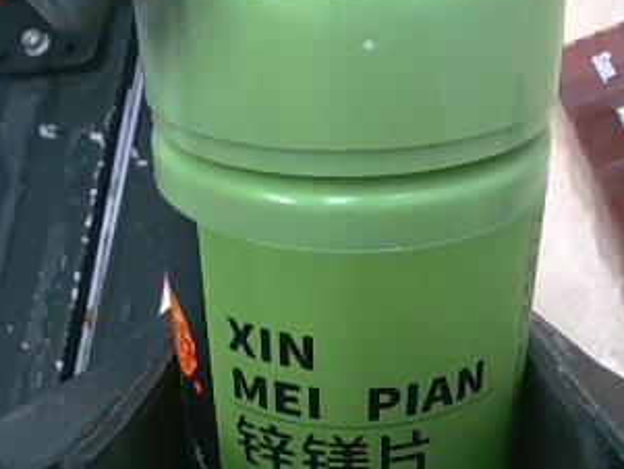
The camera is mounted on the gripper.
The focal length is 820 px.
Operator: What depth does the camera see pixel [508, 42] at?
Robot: It's roughly 8.0cm from the lens.
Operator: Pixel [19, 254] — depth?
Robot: Approximately 38.2cm.
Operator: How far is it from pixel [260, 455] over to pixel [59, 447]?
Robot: Best guess: 2.7cm.
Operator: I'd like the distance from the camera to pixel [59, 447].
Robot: Pixel [59, 447] sits about 8.3cm away.
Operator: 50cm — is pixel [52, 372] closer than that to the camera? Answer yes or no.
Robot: Yes
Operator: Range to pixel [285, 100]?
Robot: I'd estimate 7.8cm.
